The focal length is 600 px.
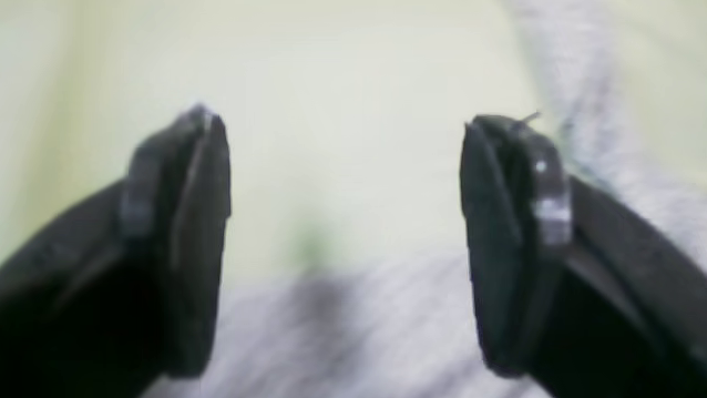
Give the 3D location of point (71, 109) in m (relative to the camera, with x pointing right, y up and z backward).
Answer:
(-0.110, 0.035, -0.234)

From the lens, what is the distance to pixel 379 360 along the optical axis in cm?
21.8

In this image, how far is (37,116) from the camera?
230 millimetres

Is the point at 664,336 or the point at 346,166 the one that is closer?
the point at 664,336

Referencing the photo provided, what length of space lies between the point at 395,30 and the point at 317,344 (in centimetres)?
14.8

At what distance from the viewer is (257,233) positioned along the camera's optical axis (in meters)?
0.228

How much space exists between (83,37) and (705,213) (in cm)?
27.5

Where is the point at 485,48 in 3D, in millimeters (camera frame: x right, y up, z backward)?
(62, 71, -284)

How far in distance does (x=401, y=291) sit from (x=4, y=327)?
175mm

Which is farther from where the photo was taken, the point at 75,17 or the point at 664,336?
the point at 75,17

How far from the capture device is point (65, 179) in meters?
0.223

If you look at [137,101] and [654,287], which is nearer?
[654,287]

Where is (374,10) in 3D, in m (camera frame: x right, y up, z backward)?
(0.009, 0.088, -0.281)

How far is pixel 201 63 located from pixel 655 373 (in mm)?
225

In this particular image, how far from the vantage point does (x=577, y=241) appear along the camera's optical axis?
3.03 inches

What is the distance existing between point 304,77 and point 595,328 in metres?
0.205

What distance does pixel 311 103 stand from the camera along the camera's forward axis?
0.836 ft

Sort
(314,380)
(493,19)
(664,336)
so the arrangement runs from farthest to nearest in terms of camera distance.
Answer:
(493,19)
(314,380)
(664,336)

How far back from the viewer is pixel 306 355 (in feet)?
0.703

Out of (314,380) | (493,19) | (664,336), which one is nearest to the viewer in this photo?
(664,336)

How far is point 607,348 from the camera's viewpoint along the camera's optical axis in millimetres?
71

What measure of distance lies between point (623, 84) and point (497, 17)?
6.9 cm

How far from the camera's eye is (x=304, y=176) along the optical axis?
24.1 centimetres
